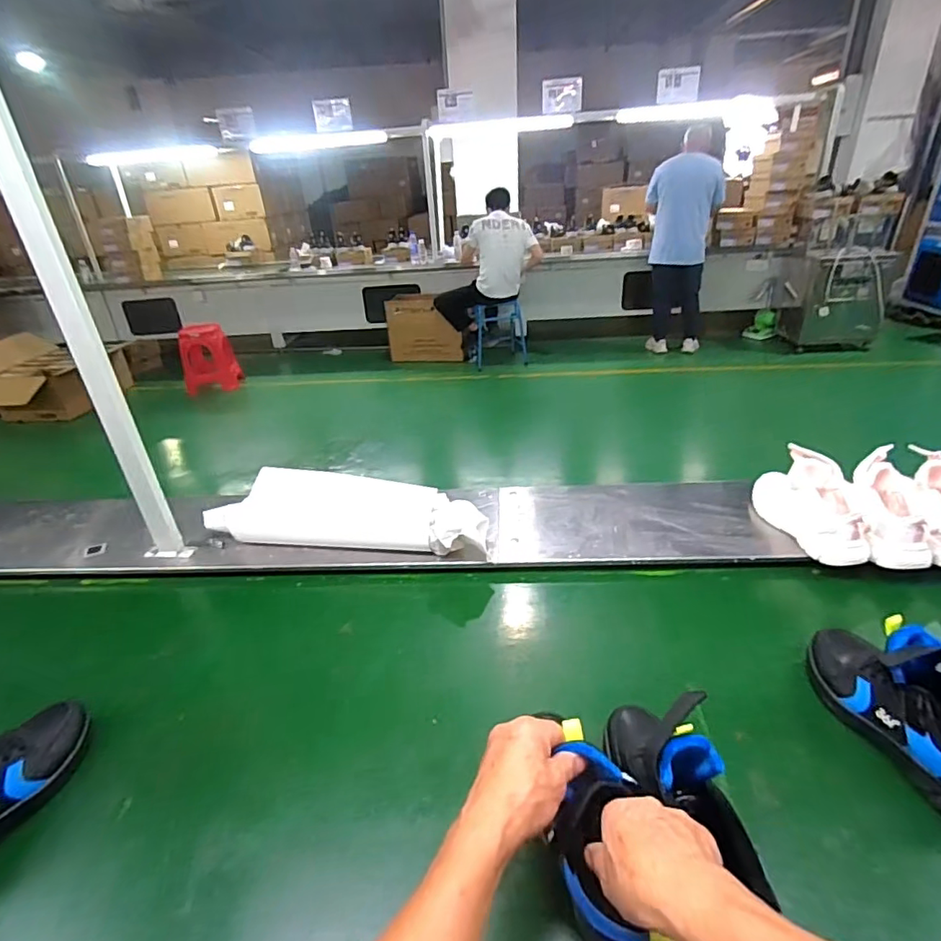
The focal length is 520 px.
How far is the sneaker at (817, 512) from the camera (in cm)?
87.7
